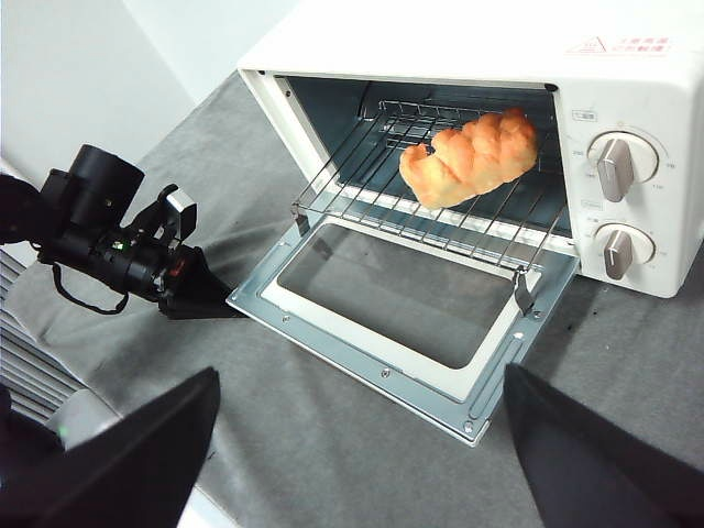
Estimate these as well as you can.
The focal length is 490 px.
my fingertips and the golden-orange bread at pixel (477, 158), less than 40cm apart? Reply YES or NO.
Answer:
YES
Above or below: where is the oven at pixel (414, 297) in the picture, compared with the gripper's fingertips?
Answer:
above
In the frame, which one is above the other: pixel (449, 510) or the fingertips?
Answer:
the fingertips
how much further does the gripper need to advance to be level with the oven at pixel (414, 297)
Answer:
31.6cm
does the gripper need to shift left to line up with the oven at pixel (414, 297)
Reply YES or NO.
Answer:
NO
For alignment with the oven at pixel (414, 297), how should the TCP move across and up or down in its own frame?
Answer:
right by 5.0cm; down by 12.7cm
